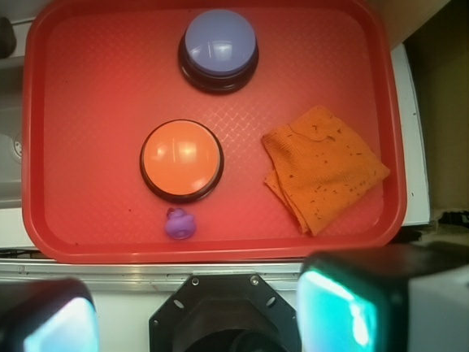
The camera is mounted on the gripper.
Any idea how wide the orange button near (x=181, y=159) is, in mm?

approx. 80 millimetres

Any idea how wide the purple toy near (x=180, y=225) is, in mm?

approx. 29 millimetres

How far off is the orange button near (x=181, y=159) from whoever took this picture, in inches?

approx. 10.1 inches

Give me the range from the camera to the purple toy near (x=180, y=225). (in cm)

approx. 26.4 centimetres

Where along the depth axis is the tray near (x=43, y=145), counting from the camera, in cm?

approx. 28.2 centimetres

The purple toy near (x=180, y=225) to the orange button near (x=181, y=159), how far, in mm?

approx. 64 millimetres

